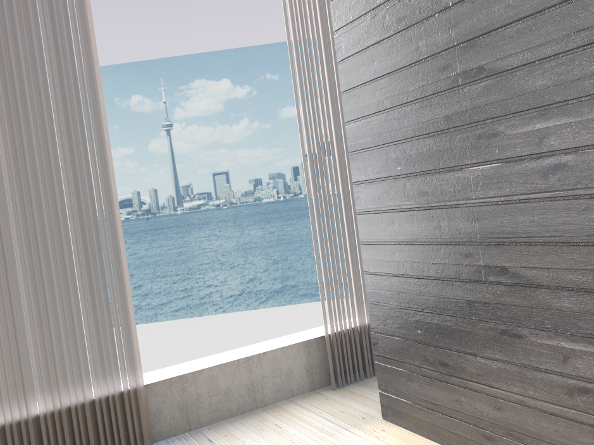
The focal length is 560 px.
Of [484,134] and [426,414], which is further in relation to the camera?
[426,414]

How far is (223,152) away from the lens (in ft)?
103

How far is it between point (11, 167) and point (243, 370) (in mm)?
1351

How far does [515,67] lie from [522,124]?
0.53 ft

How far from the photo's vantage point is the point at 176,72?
31.2 metres

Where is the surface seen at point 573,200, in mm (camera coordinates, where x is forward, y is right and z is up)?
(1508, 739, 60)

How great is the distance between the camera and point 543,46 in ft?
5.00

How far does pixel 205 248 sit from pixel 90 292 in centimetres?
2972

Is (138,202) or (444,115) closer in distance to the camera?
(444,115)

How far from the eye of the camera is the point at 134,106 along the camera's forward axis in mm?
31307

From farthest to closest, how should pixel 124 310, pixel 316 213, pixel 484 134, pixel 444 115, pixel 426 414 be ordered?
pixel 316 213, pixel 124 310, pixel 426 414, pixel 444 115, pixel 484 134

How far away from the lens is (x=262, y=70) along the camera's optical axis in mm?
31246

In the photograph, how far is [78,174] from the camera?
88.4 inches

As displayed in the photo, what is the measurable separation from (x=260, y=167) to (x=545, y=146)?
30160 millimetres

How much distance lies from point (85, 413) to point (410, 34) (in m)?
1.91

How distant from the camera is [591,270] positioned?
1490mm

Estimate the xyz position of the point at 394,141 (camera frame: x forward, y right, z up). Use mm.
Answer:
(2093, 363, 303)

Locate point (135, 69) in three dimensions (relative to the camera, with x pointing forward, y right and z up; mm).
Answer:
(31234, -9025, 8581)

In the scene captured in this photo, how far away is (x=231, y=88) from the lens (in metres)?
31.3

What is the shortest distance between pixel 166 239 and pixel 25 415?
98.9 feet

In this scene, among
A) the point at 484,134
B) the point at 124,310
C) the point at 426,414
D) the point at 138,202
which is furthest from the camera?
the point at 138,202

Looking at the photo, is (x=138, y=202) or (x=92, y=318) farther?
(x=138, y=202)

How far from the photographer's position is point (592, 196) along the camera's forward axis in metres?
1.47
